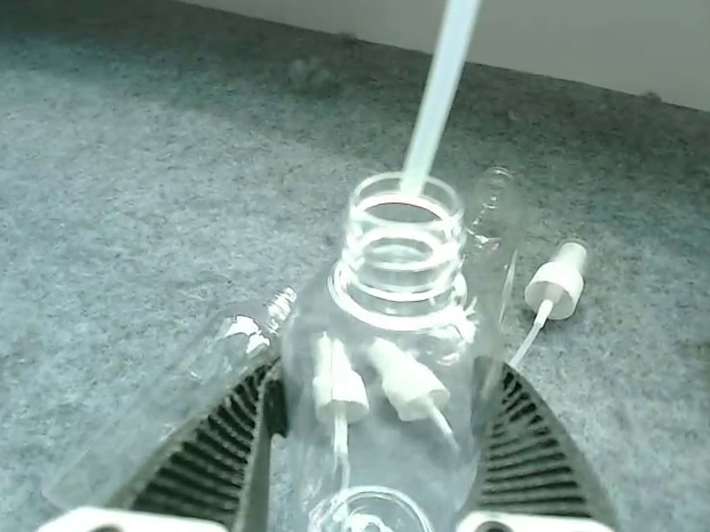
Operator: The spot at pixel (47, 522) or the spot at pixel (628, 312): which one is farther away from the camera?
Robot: the spot at pixel (628, 312)
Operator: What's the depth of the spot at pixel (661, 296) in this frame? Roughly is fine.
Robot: ~0.25 metres
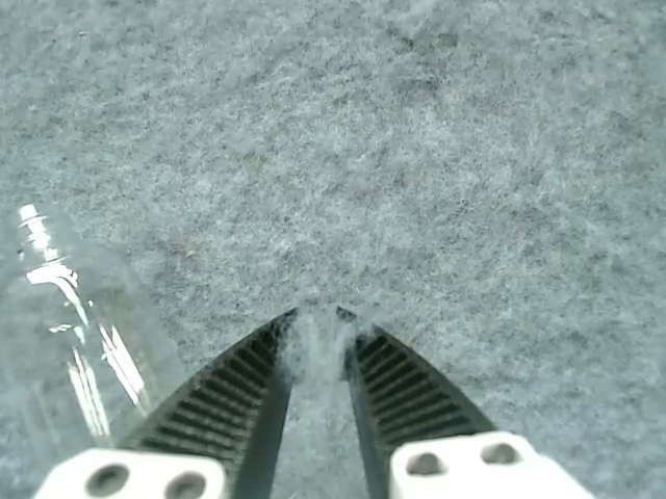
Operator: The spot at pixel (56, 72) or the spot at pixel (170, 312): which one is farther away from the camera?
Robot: the spot at pixel (56, 72)
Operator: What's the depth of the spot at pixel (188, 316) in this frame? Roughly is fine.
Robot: ~0.16 metres
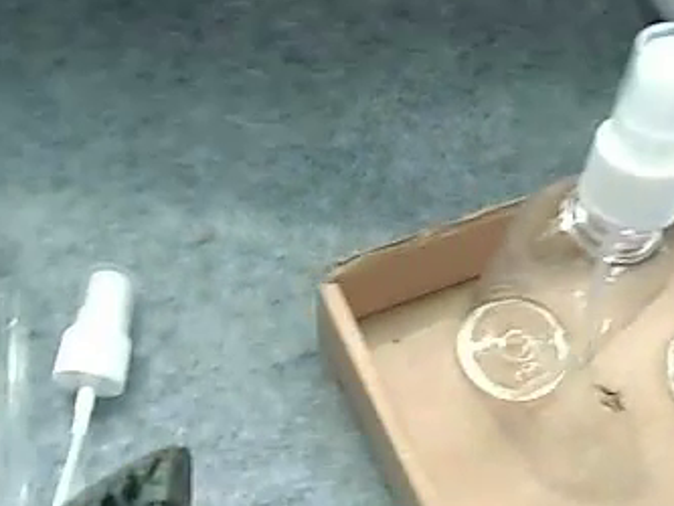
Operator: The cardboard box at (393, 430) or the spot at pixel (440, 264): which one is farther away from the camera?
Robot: the spot at pixel (440, 264)
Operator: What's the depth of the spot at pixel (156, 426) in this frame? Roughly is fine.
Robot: ~0.29 metres
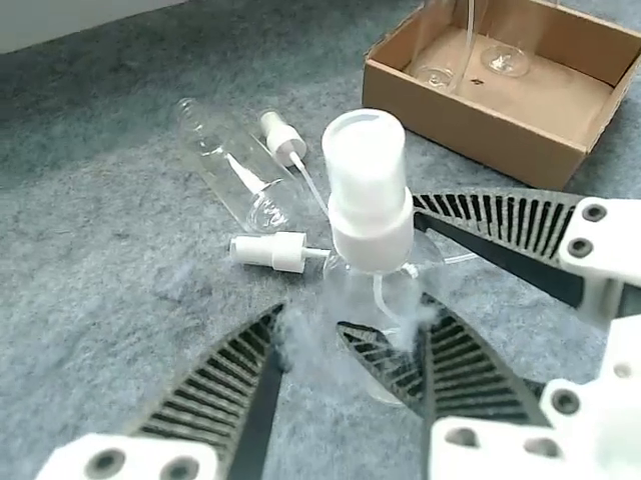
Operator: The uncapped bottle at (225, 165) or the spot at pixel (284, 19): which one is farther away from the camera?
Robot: the spot at pixel (284, 19)
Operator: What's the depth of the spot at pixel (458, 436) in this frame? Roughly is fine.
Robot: ~0.07 metres
